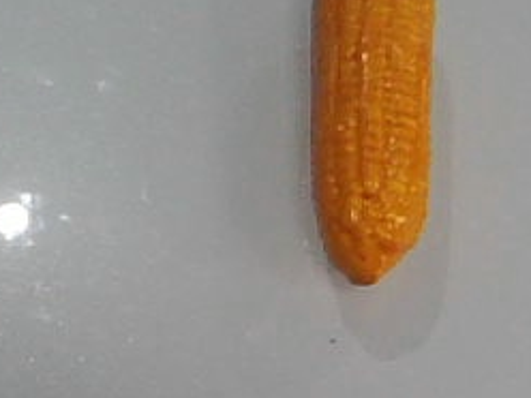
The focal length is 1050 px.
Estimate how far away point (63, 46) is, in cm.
40.5
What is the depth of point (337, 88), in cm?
35.4
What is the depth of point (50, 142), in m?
0.383
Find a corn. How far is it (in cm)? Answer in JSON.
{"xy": [375, 99], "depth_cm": 34.8}
